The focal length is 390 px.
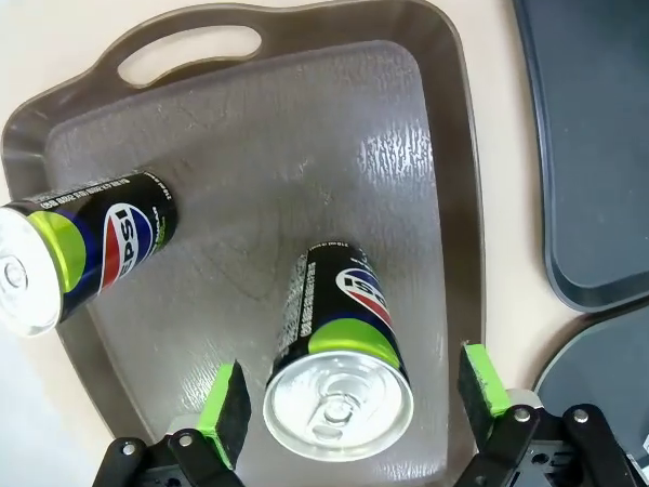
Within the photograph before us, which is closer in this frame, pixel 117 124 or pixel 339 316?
pixel 339 316

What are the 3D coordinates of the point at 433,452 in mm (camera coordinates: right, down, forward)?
(92, 176, 288)

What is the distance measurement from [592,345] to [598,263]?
0.073 meters

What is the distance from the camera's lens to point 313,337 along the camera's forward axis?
128 millimetres

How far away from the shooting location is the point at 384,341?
0.131m

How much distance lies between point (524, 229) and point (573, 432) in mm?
174

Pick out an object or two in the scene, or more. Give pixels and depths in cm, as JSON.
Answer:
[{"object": "spare can", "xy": [71, 255], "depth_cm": 12.0}, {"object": "brown tray", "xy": [244, 143], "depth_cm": 21.0}]

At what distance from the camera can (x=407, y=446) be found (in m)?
0.284

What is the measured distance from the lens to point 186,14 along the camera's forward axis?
157 mm

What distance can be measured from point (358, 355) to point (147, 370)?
8.33 inches

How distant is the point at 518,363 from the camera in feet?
0.856

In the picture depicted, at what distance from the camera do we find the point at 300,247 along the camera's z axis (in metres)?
0.229

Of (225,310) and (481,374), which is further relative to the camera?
(225,310)

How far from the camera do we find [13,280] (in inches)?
4.44

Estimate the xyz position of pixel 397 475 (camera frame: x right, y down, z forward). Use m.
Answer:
(0.064, 0.203, 0.298)

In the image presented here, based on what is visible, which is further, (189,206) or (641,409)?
(641,409)

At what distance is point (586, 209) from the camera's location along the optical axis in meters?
0.220

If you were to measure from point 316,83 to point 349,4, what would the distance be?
0.158 feet
